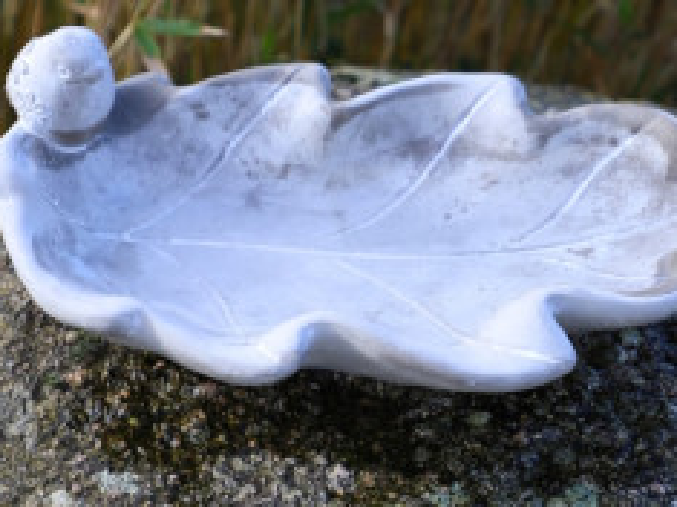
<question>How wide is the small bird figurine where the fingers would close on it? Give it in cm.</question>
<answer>About 4.1 centimeters</answer>
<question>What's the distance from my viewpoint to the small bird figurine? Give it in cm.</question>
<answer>About 87.2 centimeters</answer>
